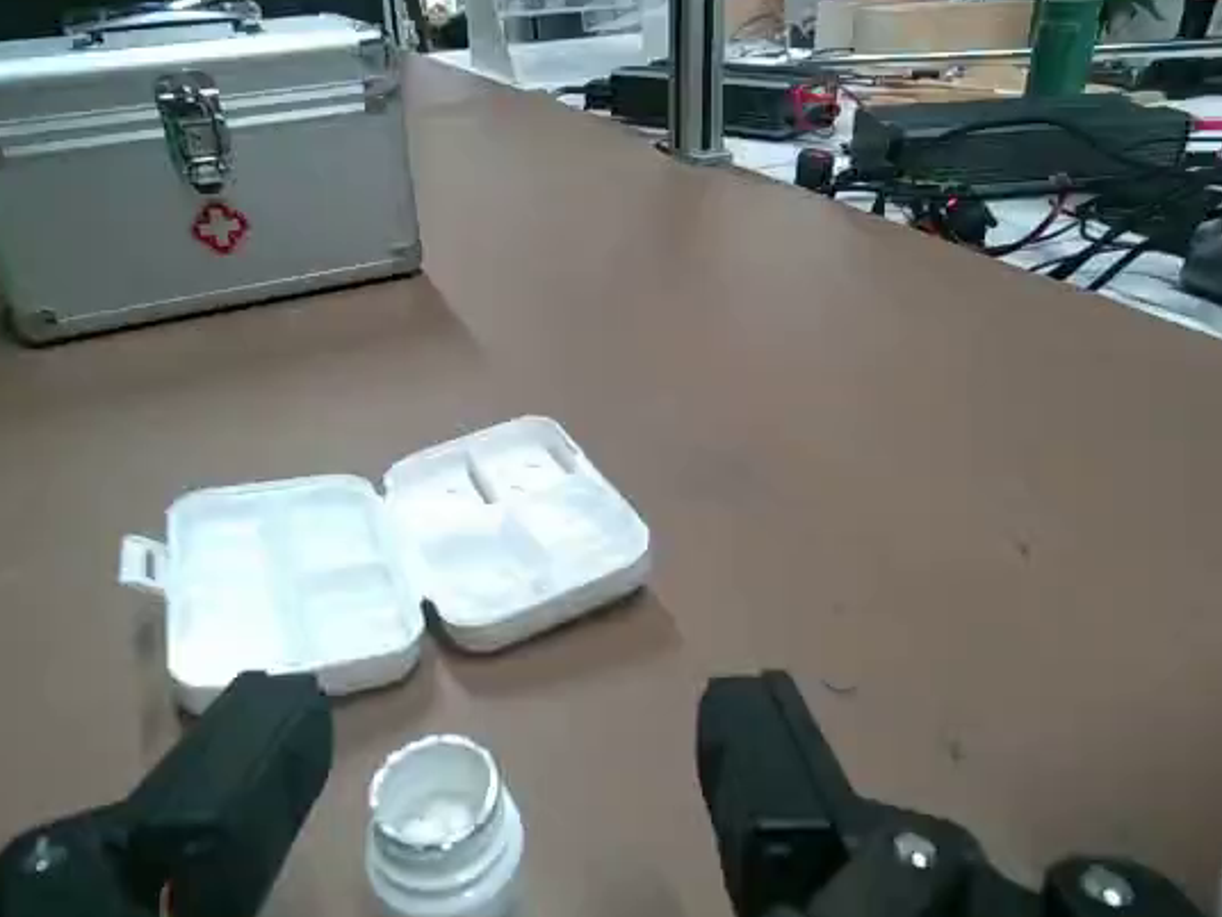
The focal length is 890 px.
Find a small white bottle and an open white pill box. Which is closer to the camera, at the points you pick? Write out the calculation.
Small white bottle: pixel (443, 829), depth ≈ 17.9 cm
Open white pill box: pixel (397, 550), depth ≈ 31.1 cm
Comparison: 17.9 < 31.1
Closer to the camera: small white bottle
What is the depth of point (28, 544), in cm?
35.0
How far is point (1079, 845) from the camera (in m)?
0.21
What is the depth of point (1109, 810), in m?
0.22
